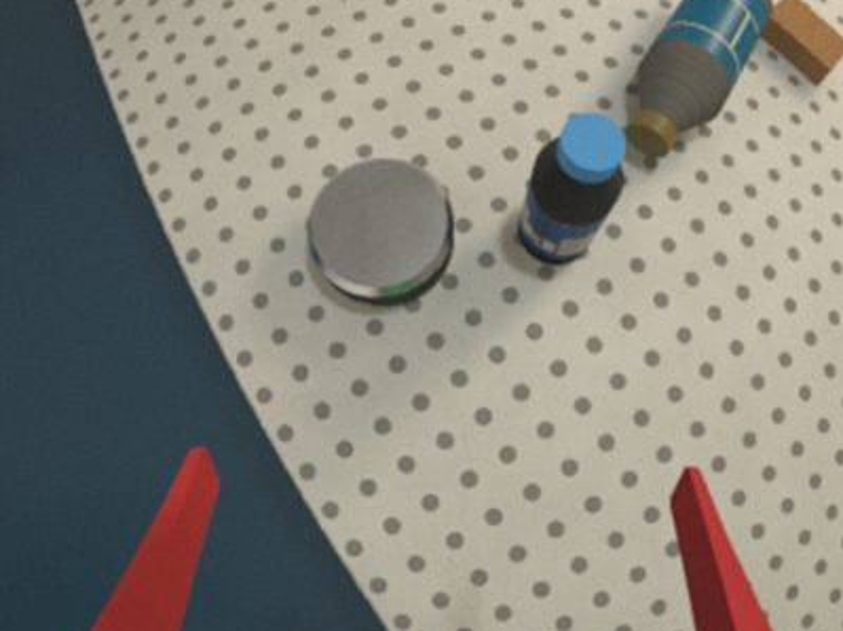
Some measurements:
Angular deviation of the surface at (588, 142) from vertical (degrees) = 90
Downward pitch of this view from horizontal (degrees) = 77
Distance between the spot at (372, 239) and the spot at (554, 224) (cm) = 10.1
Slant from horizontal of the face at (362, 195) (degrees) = 0
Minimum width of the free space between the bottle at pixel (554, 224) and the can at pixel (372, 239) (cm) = 3.9
